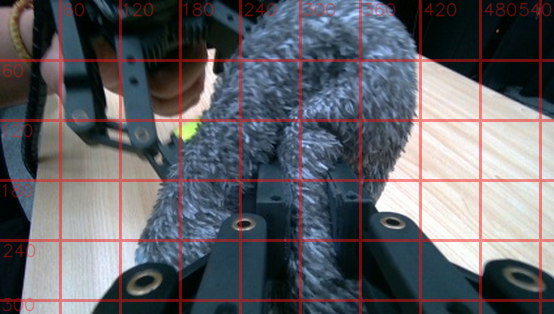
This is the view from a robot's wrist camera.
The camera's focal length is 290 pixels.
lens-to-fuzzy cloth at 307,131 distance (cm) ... 8.6
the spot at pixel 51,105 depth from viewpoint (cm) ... 35.0
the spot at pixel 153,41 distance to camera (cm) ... 12.6
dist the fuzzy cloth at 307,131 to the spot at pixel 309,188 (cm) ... 1.7
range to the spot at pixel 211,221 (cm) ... 8.3
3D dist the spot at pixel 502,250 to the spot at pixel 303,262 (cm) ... 24.4
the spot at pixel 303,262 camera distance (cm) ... 7.7
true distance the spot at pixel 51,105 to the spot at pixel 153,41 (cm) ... 31.8
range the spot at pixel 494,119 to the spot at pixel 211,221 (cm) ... 43.6
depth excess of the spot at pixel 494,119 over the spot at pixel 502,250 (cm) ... 14.5
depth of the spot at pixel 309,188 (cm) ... 8.2
